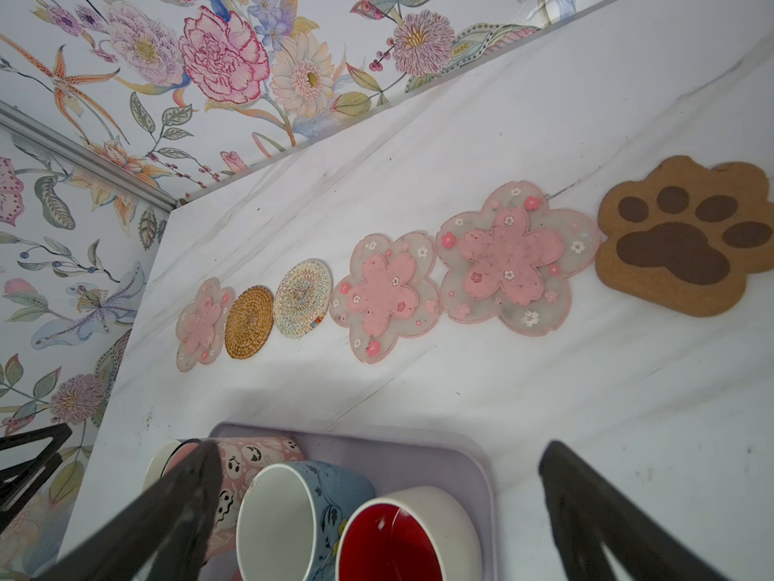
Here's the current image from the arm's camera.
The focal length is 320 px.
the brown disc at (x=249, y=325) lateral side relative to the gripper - Left.
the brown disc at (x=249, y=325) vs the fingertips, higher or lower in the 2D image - Higher.
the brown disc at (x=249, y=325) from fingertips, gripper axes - 19.1 centimeters to the left, 20.3 centimeters down and 35.3 centimeters forward.
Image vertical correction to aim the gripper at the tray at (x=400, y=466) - Down.
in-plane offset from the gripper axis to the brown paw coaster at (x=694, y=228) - 24.9 centimeters to the right and 0.4 centimeters up.
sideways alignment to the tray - 2.5 centimeters to the right.
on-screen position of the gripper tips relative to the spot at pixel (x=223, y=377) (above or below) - Below.
